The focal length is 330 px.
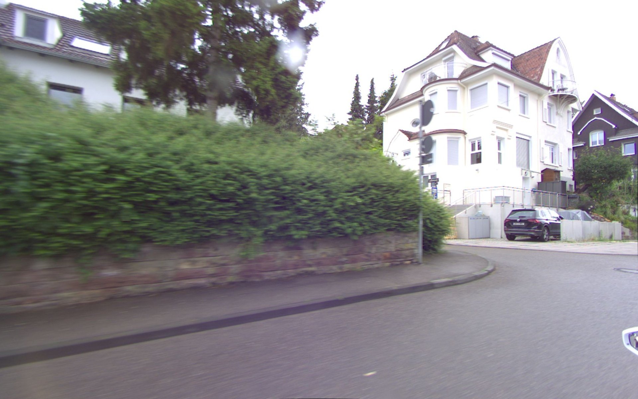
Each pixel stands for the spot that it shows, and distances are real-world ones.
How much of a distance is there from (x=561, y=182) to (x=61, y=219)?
27.9 m

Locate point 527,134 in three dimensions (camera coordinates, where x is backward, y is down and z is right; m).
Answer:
(-24.86, -4.89, 15.65)

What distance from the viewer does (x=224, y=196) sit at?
5.66 m

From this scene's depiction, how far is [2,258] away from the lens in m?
4.20

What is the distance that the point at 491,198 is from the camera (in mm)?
21984

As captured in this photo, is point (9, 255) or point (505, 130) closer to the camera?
point (9, 255)

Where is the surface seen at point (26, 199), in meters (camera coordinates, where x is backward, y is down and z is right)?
(-4.10, -0.03, -3.70)

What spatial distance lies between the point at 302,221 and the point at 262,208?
0.84m

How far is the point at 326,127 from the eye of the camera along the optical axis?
27.3ft

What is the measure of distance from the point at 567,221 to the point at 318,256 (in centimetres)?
1630

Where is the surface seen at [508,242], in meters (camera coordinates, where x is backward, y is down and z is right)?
(-14.41, 1.73, 8.26)

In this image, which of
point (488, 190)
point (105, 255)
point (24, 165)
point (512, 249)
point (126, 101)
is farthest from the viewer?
point (488, 190)

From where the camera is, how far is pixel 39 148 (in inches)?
164

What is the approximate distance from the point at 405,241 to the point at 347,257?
1757 millimetres

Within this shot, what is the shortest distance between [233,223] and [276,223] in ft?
2.54

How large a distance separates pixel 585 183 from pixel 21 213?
3044 centimetres

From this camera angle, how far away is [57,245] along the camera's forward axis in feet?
14.4

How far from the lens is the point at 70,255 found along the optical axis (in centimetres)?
455

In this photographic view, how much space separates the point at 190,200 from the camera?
5.27 metres

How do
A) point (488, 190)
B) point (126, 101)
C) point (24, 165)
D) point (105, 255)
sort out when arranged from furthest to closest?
1. point (488, 190)
2. point (126, 101)
3. point (105, 255)
4. point (24, 165)

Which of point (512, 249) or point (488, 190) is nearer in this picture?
point (512, 249)

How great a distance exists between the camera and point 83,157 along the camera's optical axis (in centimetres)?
446

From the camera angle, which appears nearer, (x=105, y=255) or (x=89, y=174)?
(x=89, y=174)
